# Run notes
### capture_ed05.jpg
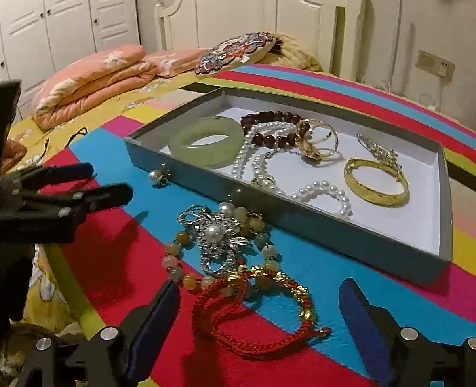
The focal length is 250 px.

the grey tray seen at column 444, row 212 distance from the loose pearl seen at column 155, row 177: 24 cm
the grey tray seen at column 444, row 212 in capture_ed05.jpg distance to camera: 14 cm
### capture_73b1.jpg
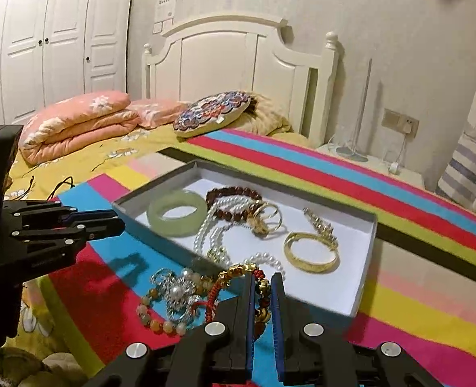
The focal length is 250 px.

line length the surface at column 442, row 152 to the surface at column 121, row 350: 128 cm
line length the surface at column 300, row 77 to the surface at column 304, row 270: 115 cm
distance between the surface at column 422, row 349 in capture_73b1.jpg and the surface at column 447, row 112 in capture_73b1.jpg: 111 cm
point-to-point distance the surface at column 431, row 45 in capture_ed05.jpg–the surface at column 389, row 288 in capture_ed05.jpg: 114 cm
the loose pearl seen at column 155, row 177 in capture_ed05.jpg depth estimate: 22 cm
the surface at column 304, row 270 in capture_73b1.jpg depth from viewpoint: 24 cm
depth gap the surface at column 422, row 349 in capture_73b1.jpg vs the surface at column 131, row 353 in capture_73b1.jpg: 9 cm
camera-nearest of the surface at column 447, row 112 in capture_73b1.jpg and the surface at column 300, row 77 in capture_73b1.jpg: The surface at column 447, row 112 in capture_73b1.jpg
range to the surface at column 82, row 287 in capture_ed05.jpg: 15 cm
